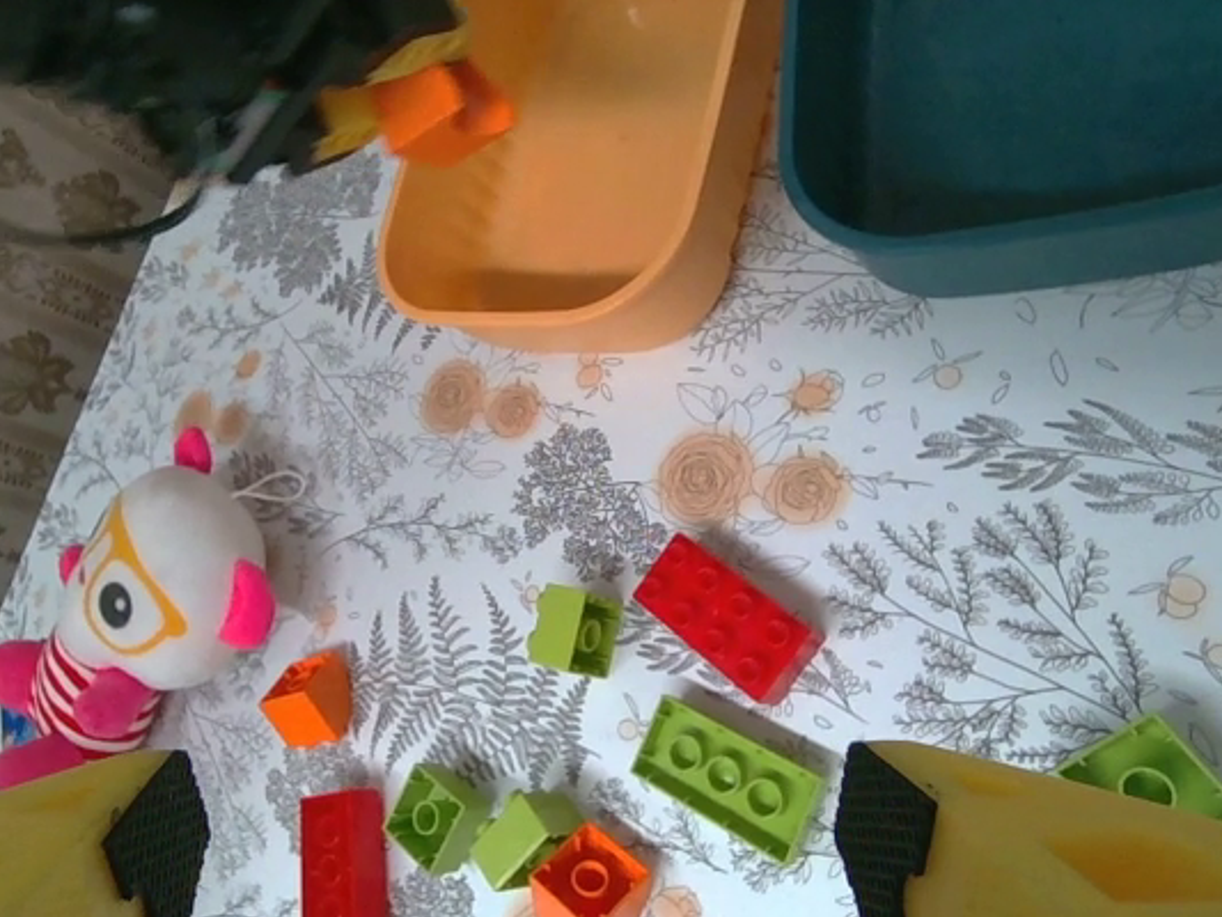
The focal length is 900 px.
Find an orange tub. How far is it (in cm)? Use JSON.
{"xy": [624, 12], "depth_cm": 46.3}
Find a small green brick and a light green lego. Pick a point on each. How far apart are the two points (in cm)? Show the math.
Small green brick: at (533, 826), depth ≈ 32.6 cm
Light green lego: at (578, 624), depth ≈ 34.3 cm
Gap in the image plane ≈ 7.3 cm
Depth gap = 34.3 - 32.6 = 1.7 cm
Straight-line distance = √(gap in the image plane² + depth gap²) = √(7.3² + 1.7²) = 7.5 cm
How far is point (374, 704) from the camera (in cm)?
42.7
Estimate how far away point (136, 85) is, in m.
0.24
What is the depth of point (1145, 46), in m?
0.31
